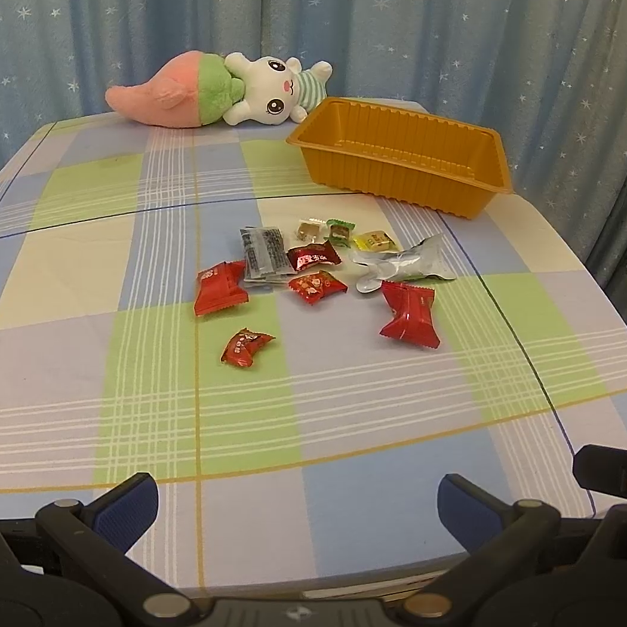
> Making a two-panel strip of the silver pouch and the pink carrot arranged as they are in the photo, which panel goes on the left, the pink carrot or the silver pouch?
the pink carrot
> Moving the grey sachet at pixel 263,250 only sideways to close the gap with the silver pouch, does it go right or left?
right
> Centered and lined up on top of the pink carrot, would the grey sachet at pixel 263,250 extend past both ends of it?
no
> Which of the small red candy at pixel 245,347 or the pink carrot survives longer if the picture is cropped upward from its bottom?
the pink carrot
